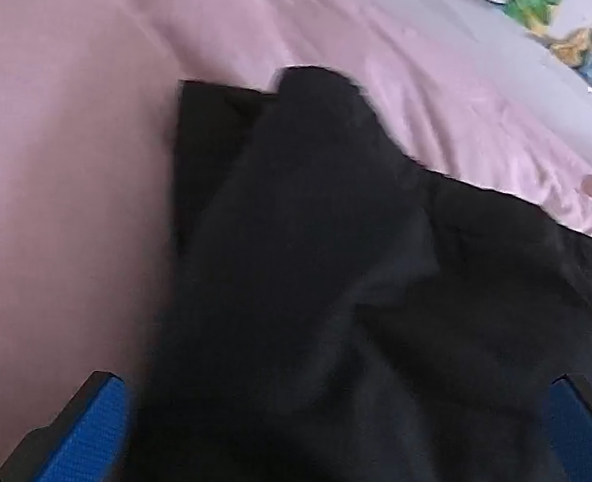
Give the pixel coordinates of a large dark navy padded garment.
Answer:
[369,335]

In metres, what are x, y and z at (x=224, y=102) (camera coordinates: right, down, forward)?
(-0.035, -0.067, 0.230)

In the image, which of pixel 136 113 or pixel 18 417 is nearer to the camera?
pixel 18 417

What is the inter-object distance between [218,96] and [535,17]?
1.507ft

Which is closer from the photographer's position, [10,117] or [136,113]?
[10,117]

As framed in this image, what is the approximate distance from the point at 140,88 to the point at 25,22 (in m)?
0.071

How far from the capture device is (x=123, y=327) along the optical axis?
152 millimetres

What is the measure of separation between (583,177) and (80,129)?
590 millimetres

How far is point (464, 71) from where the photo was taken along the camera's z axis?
49.1 centimetres

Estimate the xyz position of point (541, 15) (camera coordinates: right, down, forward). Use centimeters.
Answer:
(29.1, -27.1, 48.8)

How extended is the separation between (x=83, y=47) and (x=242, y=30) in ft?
0.391

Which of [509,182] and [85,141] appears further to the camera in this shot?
[509,182]

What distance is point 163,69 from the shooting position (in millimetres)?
241

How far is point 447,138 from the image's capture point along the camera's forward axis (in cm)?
38.1

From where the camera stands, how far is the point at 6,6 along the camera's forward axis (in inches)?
7.65

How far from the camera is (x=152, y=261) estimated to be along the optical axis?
17.3cm

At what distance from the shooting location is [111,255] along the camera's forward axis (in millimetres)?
165

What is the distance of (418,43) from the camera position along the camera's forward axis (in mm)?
456
